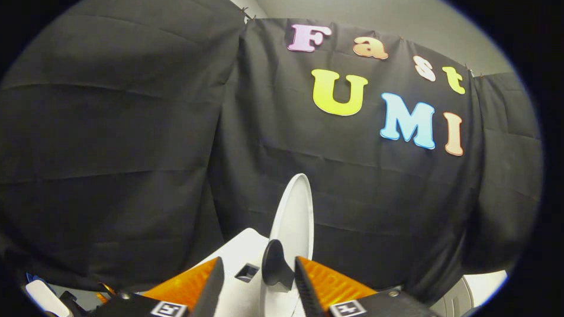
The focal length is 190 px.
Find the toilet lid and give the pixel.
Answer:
[293, 218]

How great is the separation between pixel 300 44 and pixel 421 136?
3.432ft

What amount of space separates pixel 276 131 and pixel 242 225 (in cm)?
63.5

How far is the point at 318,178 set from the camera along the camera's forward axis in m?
0.994

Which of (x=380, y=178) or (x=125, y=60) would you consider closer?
(x=125, y=60)

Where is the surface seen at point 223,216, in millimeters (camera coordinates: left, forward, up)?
(341, 1050, -389)

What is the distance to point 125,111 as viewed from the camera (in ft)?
1.744

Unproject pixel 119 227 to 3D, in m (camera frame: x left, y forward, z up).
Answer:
(0.600, 0.484, -0.276)

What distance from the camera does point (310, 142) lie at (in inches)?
40.16

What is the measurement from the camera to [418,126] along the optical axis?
94.6cm

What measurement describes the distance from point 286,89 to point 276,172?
56.5 cm

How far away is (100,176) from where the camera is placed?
0.443 m

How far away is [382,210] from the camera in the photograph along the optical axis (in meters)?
0.926

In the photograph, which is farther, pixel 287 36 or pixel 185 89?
pixel 287 36

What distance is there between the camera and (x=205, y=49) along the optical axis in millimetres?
868

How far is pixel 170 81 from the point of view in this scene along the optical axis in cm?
70.9

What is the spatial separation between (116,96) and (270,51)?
998 millimetres

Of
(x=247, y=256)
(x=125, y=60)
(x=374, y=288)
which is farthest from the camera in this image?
(x=374, y=288)
